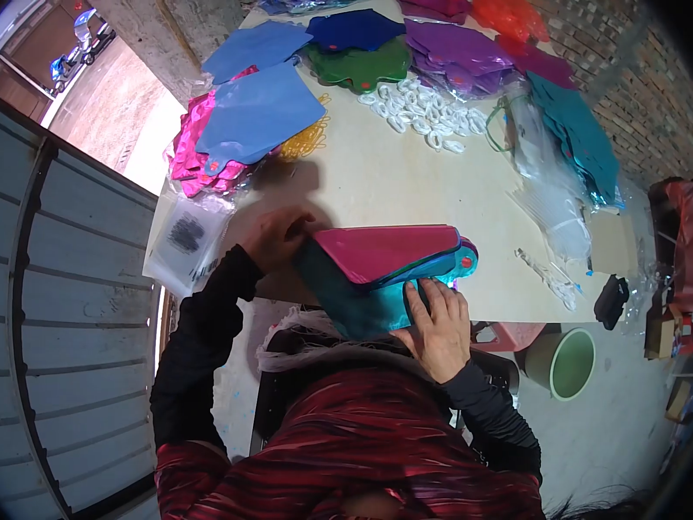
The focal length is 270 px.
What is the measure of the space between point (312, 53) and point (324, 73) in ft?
0.30

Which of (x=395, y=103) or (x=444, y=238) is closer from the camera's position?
(x=444, y=238)

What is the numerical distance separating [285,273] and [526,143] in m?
0.47

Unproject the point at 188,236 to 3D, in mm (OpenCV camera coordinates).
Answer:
(-273, -41, 401)

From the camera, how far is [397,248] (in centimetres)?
35.2

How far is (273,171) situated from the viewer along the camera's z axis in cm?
41.0

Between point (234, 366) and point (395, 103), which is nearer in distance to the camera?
point (395, 103)

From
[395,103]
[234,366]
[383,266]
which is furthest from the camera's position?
[234,366]

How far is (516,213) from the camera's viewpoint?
0.37 m

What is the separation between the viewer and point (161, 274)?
1.289 feet

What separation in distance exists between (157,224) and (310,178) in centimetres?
31.0

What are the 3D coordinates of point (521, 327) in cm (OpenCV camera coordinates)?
(51.8, 19.6, 64.3)

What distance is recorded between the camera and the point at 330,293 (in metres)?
0.37

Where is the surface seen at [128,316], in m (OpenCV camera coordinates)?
(-1.081, 0.287, 0.976)

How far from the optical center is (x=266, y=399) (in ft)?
1.58

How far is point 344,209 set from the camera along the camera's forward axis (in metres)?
0.39

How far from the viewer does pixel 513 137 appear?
388 mm

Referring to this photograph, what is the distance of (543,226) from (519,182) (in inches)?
3.39

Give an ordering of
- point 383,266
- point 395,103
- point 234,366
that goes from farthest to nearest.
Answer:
point 234,366, point 395,103, point 383,266

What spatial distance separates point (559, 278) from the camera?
1.145 feet

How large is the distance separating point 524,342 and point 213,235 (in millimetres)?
839

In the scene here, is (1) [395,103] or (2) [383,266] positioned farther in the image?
(1) [395,103]

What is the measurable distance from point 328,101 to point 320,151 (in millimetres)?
115
